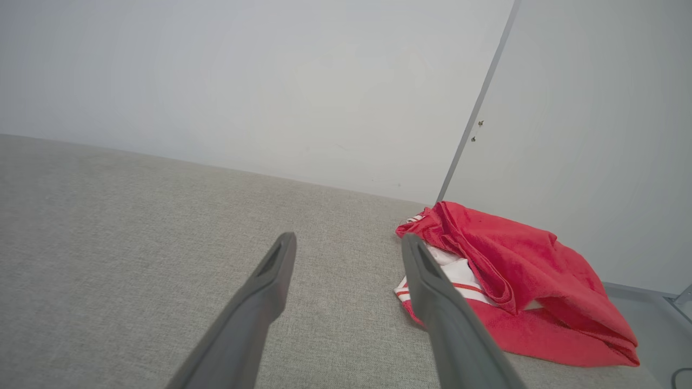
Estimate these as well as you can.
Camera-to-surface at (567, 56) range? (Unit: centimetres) 52.0
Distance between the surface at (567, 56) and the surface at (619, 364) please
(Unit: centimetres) 55.9
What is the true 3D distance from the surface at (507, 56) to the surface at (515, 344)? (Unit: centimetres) 53.6
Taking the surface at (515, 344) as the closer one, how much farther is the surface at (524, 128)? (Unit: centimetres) 37.0
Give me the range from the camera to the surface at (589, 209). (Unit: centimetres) 67.1
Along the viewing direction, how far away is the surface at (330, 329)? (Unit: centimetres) 21.2
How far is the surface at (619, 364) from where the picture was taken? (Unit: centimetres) 22.8
